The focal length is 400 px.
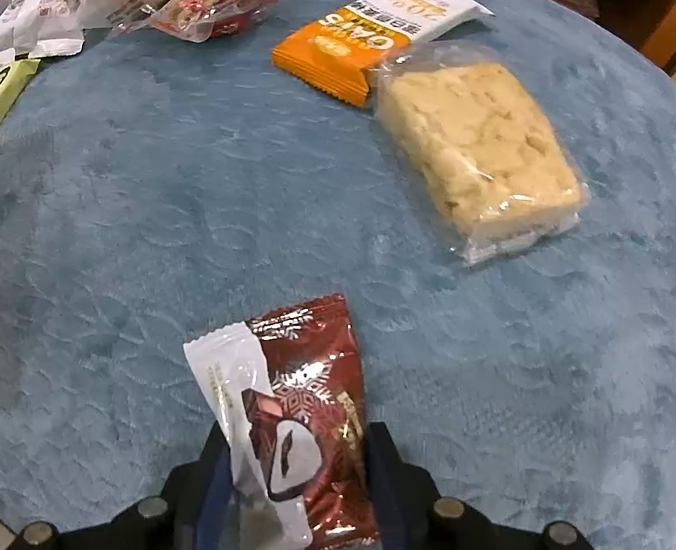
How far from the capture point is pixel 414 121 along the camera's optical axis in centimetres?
13.4

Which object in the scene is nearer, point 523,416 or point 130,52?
point 523,416

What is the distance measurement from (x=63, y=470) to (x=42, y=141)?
0.530 ft

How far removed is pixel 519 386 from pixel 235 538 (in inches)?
4.42

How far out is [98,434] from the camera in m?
0.114

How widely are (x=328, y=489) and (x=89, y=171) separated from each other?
16.3 cm

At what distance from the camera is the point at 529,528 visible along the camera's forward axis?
11.0 centimetres

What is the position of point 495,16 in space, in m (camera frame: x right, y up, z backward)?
(0.105, 0.170, -0.202)

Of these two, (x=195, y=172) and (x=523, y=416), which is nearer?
(x=523, y=416)

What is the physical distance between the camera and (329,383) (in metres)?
0.113

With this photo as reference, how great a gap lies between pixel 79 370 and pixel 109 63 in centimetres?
17.0

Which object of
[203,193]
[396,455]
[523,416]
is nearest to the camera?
[396,455]

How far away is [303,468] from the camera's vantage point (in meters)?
0.102

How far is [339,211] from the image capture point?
5.73 inches

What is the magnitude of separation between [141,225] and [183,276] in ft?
0.099

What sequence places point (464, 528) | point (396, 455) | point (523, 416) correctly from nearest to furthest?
point (464, 528)
point (396, 455)
point (523, 416)

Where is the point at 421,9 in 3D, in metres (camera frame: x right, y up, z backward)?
(0.046, 0.139, -0.169)

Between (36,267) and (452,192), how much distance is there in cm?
16.8

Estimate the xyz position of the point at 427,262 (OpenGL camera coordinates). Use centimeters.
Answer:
(3.3, 0.5, -14.1)

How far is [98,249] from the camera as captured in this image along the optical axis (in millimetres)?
137

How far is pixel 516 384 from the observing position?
0.128 meters

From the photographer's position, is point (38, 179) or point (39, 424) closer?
point (39, 424)

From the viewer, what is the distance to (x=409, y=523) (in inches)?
2.67
